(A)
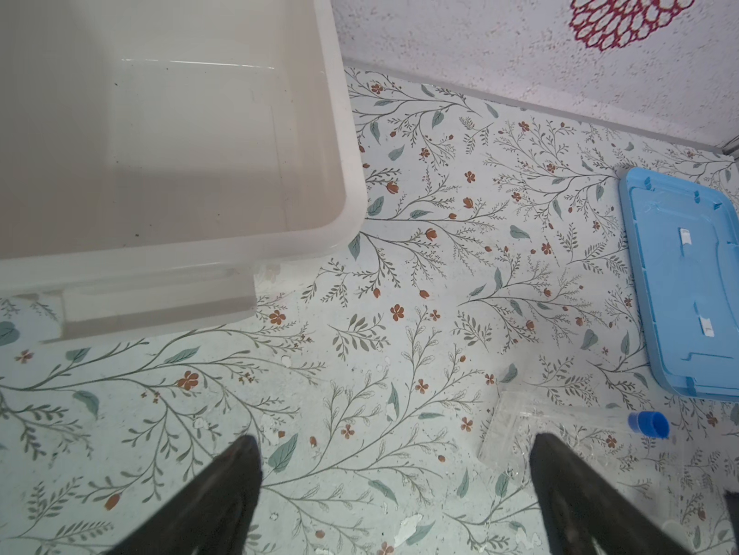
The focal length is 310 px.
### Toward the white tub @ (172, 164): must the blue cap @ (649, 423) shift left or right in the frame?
left

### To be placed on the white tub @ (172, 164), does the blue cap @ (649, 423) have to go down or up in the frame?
up

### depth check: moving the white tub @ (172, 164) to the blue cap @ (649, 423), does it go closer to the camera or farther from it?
closer

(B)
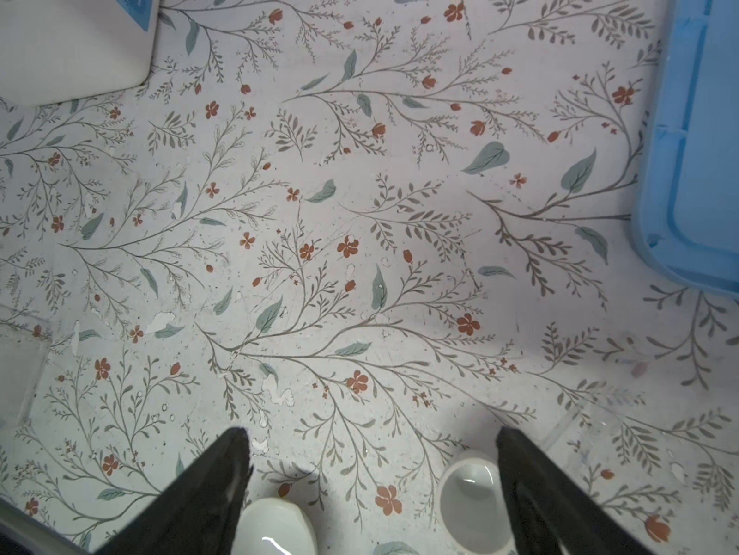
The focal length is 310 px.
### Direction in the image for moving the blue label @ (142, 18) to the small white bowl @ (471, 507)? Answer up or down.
down

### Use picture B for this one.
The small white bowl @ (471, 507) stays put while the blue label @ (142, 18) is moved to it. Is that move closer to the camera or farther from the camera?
closer

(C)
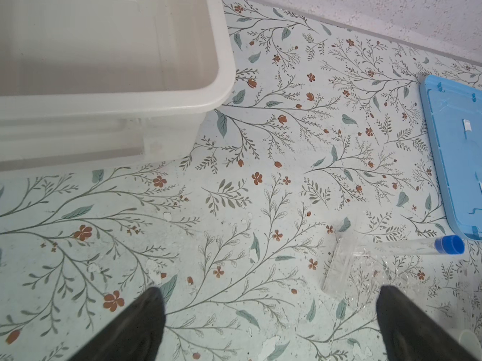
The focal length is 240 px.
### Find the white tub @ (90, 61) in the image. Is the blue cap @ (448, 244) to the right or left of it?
right

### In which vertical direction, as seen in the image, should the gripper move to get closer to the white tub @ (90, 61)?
up

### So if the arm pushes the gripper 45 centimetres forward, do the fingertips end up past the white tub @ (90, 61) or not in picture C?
yes

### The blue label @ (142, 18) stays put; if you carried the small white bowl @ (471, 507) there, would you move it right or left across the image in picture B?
left

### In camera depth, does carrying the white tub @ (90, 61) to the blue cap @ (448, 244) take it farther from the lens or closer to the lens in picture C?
closer

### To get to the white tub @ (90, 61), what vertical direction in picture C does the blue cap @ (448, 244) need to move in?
up

